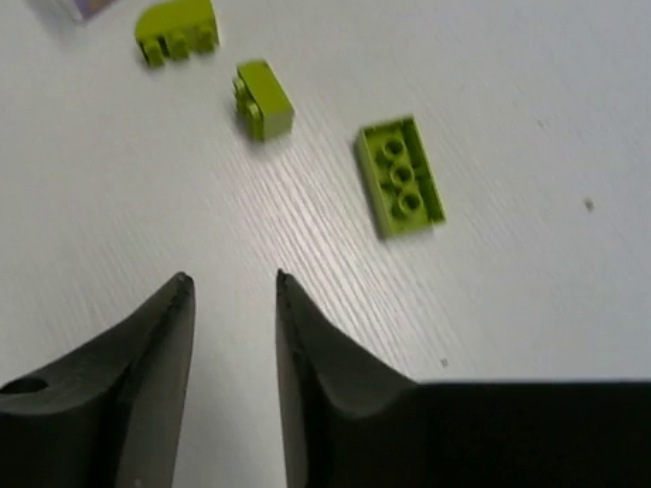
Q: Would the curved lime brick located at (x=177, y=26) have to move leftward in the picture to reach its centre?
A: no
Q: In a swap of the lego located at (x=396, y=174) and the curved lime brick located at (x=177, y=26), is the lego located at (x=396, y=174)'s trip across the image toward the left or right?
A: left
